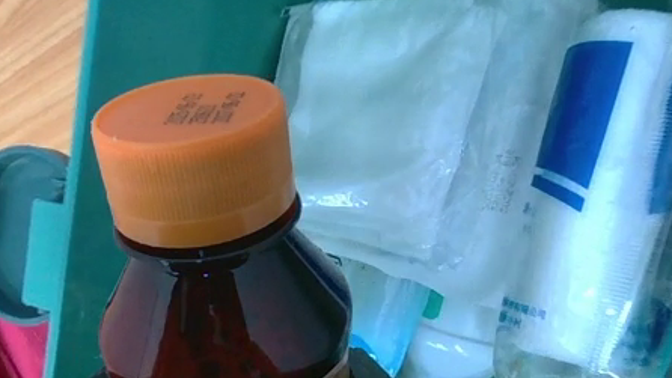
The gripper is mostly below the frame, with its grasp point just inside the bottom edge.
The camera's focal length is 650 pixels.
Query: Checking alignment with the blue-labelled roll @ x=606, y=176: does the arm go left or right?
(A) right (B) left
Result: A
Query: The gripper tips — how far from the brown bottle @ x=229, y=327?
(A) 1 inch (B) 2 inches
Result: B
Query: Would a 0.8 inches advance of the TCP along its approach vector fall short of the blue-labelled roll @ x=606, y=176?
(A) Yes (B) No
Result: A
